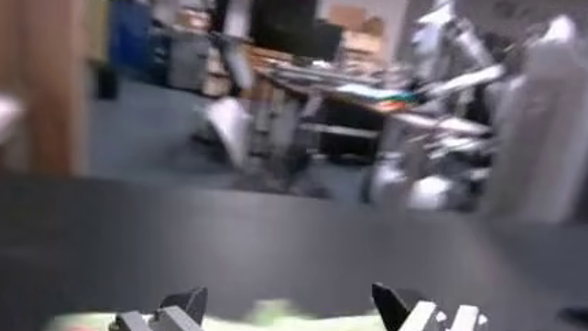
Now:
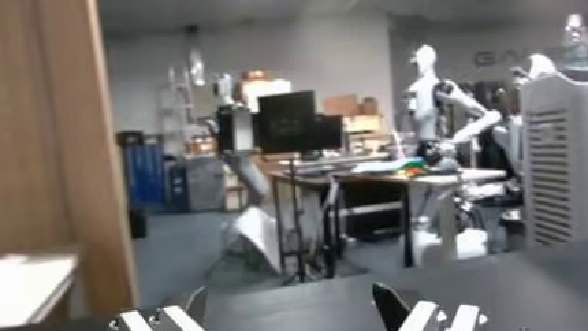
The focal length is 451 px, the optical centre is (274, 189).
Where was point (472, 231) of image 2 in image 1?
[434, 180]
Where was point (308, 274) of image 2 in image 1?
[266, 177]
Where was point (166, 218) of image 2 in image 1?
[140, 86]
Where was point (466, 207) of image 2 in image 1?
[437, 155]
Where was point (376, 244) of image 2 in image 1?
[341, 167]
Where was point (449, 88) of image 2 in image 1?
[461, 29]
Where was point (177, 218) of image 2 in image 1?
[151, 88]
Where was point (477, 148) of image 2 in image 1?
[467, 99]
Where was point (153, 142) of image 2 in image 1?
[143, 2]
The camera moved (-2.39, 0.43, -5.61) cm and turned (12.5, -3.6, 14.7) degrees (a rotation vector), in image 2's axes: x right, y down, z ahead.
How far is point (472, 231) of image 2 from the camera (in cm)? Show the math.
Match in image 1: (434, 180)
Lens distortion: small
Without the rotation = (434, 180) rotated by (-12.5, 3.6, -14.7) degrees = (473, 234)
Disparity in y = 234 - 231 = 3 px, too small to triangulate
Depth by eye ≈ 302.3 cm
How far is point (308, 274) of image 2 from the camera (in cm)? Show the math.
Match in image 1: (266, 177)
Lens distortion: small
Without the rotation = (266, 177) rotated by (-12.5, 3.6, -14.7) degrees = (304, 274)
Disparity in x = 304 - 308 = -4 px, too small to triangulate
Depth by eye ≈ 273.8 cm
